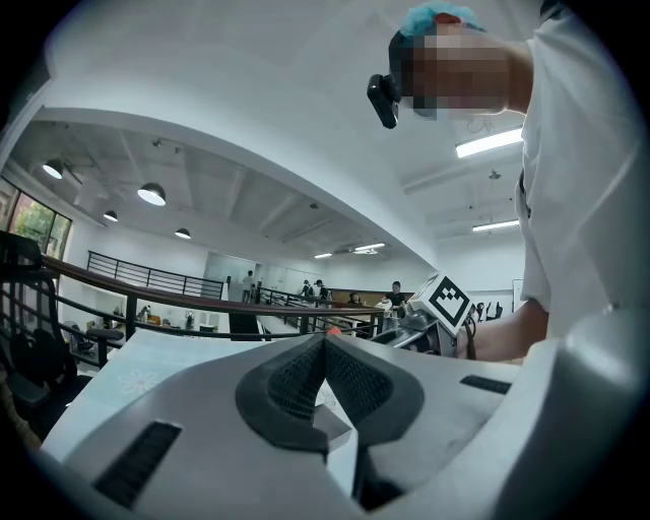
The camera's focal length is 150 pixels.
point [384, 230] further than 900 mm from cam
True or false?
true
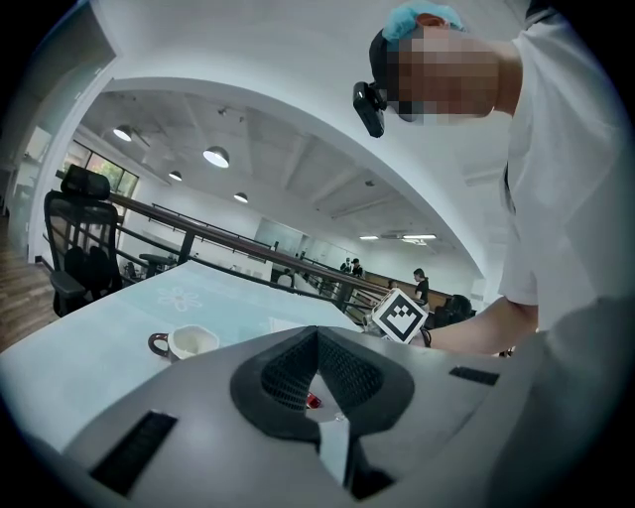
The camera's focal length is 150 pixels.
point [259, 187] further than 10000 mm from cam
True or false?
false
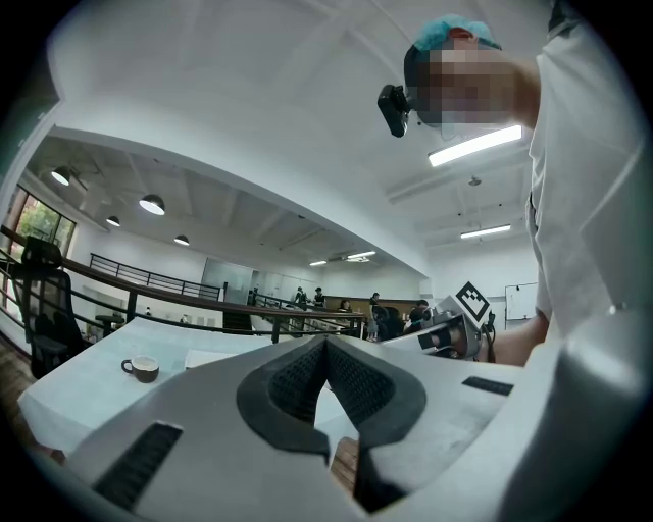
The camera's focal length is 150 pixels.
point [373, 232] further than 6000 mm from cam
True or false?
false
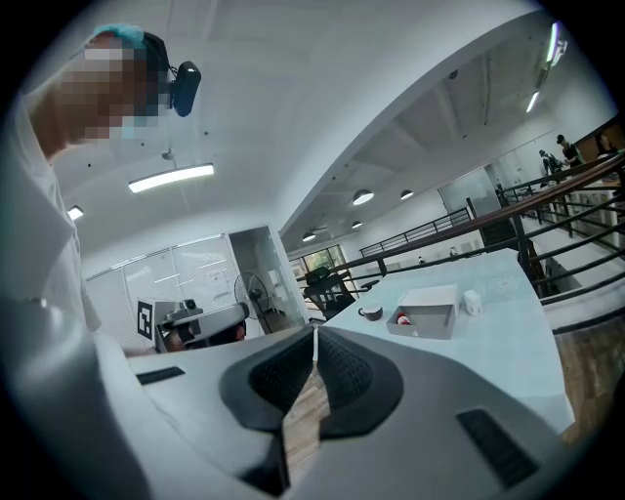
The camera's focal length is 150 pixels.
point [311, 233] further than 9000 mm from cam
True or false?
false
